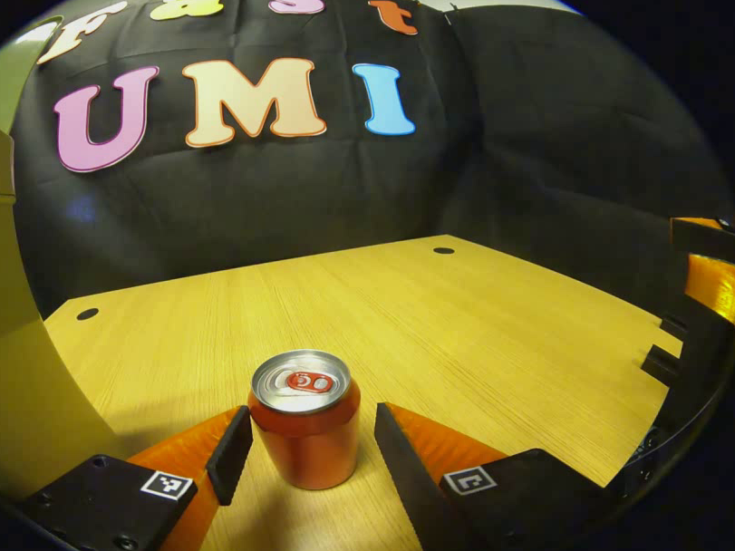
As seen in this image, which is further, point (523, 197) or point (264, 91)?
point (523, 197)

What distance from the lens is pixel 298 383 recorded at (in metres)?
0.123

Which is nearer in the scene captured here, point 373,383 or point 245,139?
point 373,383

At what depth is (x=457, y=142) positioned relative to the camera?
80.1cm

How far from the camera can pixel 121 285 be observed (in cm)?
47.4

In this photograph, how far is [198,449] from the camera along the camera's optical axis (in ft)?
0.256

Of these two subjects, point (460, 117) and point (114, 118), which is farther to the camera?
point (460, 117)

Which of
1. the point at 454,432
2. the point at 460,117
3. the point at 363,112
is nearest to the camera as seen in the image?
the point at 454,432

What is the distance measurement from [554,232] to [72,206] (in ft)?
4.244

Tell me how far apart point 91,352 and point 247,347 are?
0.797ft

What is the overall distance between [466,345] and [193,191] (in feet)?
1.946

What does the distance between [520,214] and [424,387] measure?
2.703ft

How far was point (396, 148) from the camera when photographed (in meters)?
0.712

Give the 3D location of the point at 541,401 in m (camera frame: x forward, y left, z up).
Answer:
(0.213, -0.173, -0.129)

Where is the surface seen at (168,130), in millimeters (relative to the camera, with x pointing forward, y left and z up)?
(426, 399, 363)

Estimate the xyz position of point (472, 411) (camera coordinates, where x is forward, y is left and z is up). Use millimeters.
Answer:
(213, -97, -130)

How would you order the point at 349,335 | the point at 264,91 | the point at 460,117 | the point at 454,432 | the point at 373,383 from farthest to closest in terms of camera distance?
the point at 460,117 → the point at 264,91 → the point at 349,335 → the point at 373,383 → the point at 454,432

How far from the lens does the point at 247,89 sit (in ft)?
1.604

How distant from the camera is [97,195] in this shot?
1.250 feet

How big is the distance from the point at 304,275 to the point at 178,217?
0.313 metres

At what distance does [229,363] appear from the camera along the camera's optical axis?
0.891 feet

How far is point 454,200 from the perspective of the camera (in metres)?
0.855

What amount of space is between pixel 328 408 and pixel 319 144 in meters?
0.659
